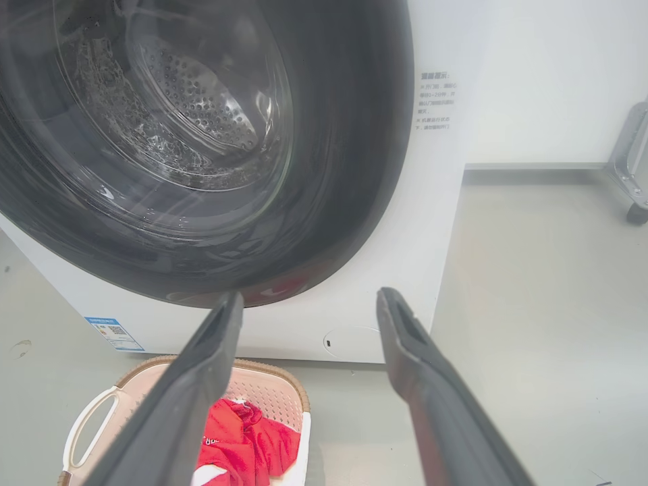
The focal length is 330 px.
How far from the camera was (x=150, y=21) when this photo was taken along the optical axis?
0.314 m

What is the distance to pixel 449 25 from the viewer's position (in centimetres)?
23.2

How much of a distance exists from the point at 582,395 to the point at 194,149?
2.026 feet

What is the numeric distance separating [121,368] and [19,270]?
1.598ft

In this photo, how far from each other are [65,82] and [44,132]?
57 mm

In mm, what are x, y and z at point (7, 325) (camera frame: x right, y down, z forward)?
(-676, 175, 648)

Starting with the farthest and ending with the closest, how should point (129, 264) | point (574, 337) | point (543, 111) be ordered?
point (543, 111), point (574, 337), point (129, 264)

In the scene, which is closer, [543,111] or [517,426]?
[517,426]

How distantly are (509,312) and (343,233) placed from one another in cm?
42.7

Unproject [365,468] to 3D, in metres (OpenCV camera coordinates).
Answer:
(0.056, 0.302, 0.426)

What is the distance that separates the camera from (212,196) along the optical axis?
42.2 cm

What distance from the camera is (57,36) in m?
0.302

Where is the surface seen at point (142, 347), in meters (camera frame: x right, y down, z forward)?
(-0.308, 0.177, 0.533)

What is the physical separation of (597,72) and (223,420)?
3.102 ft

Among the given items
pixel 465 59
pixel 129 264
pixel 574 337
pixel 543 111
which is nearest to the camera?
pixel 465 59

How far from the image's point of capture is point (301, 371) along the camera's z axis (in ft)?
1.764

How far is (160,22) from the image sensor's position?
0.314m

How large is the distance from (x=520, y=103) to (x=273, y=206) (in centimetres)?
67.4

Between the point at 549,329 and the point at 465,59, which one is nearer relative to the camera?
the point at 465,59

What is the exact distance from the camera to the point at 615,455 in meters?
0.398

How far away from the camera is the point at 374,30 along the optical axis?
217 mm

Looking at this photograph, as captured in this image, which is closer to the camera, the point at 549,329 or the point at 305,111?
the point at 305,111

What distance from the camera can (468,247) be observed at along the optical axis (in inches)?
29.00
